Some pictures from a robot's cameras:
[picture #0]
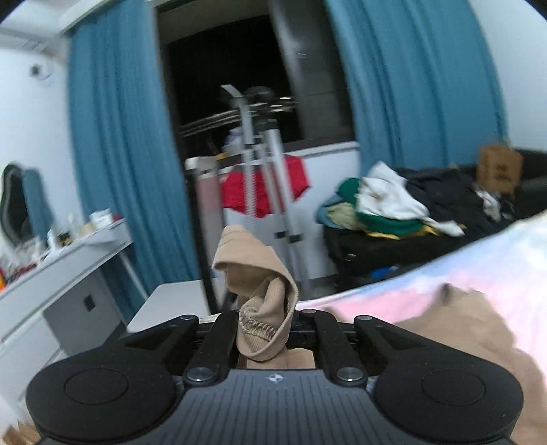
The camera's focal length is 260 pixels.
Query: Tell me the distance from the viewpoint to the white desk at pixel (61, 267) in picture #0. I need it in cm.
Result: It's about 81.5 cm away.
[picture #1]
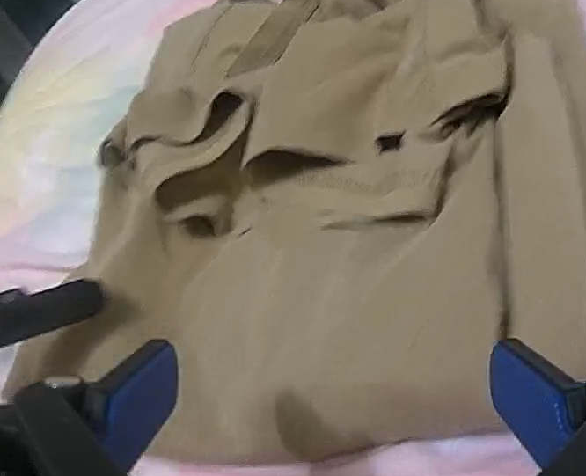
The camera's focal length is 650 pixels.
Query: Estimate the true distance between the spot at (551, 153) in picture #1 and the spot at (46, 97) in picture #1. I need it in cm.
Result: My estimate is 48.3 cm.
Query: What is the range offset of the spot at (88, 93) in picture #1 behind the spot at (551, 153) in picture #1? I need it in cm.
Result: It's 31.7 cm farther away.
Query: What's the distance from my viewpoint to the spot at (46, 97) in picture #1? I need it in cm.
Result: 55.4 cm, roughly.
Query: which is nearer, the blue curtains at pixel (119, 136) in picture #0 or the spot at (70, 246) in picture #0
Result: The spot at (70, 246) in picture #0, it seems.
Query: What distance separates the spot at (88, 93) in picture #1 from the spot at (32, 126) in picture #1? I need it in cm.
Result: It's about 6.8 cm.
